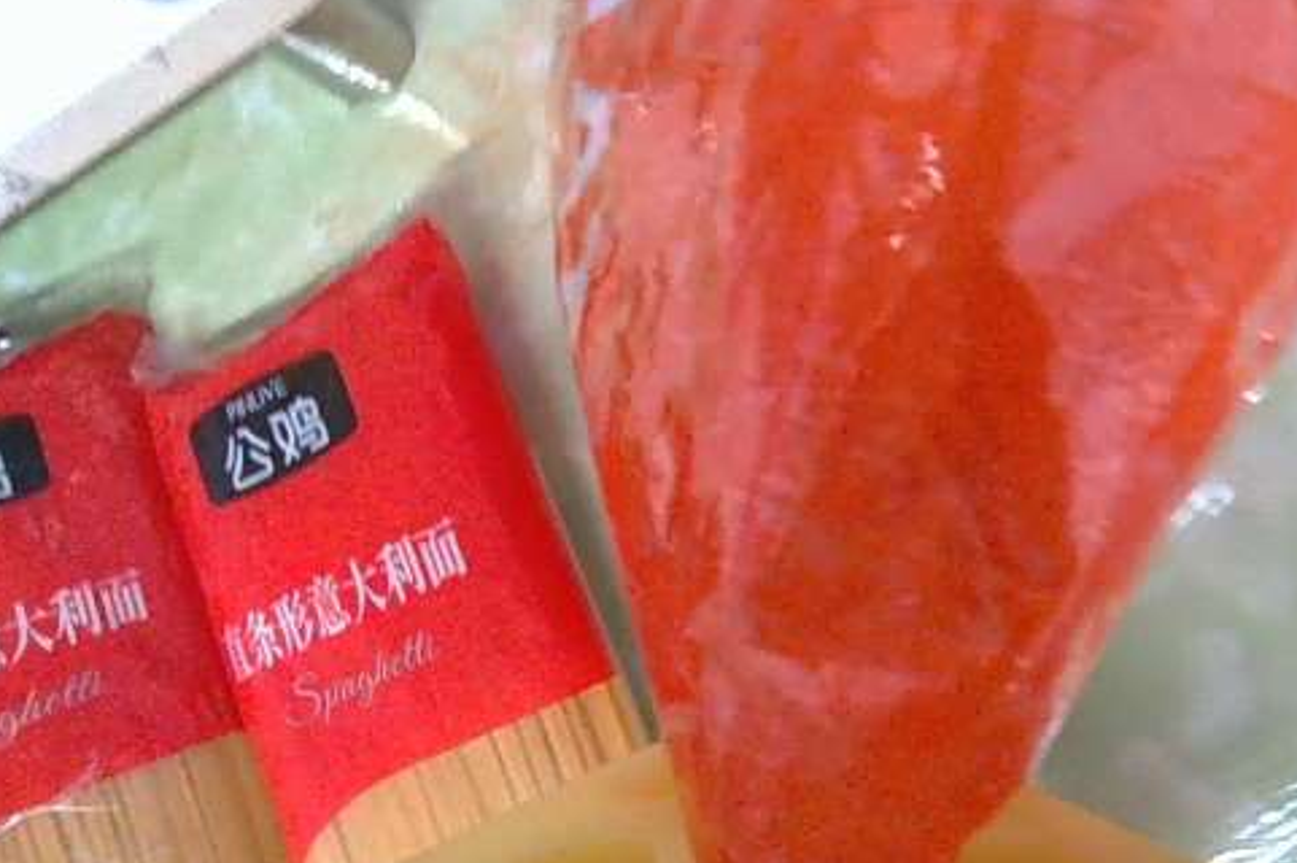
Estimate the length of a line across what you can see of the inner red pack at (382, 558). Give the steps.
True size ≈ 7.3 cm
Edges: (217, 621), (542, 498)
Apparent size = √((542 - 217)² + (621 - 498)²) = 347 px
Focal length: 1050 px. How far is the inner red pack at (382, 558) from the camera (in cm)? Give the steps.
Distance = focal length × true size / apparent size = 1050 × 7.3 / 347 = 22.1 cm
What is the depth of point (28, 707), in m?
0.213
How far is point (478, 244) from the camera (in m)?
0.246
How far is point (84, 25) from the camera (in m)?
0.196
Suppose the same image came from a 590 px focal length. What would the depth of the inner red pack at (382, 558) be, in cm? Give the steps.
Distance = focal length × true size / apparent size = 590 × 7.3 / 347 = 12.4 cm
